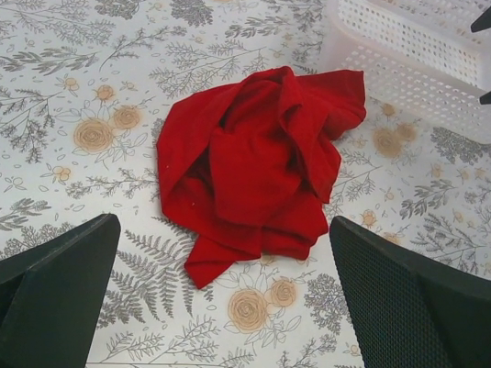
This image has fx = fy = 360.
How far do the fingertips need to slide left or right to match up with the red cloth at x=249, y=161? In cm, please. Right by 2.2 cm
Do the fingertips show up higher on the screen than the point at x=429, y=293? Yes
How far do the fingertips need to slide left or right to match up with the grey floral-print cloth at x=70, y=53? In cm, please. Left by 17.8 cm
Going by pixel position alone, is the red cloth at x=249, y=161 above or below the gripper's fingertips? Above
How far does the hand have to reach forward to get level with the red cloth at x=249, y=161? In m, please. About 0.141 m
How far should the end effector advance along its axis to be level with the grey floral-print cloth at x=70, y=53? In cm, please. About 29.1 cm
